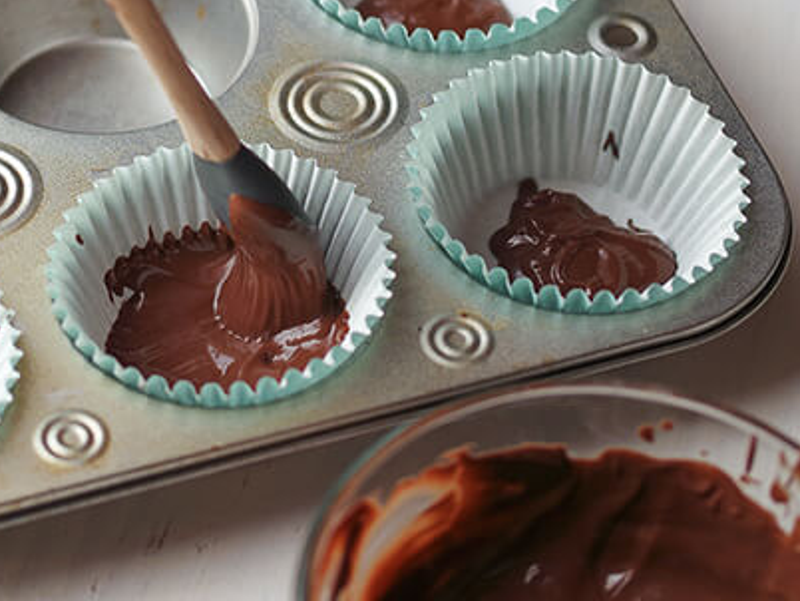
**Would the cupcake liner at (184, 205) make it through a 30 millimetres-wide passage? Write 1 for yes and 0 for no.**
0

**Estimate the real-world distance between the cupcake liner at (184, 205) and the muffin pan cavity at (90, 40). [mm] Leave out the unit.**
84

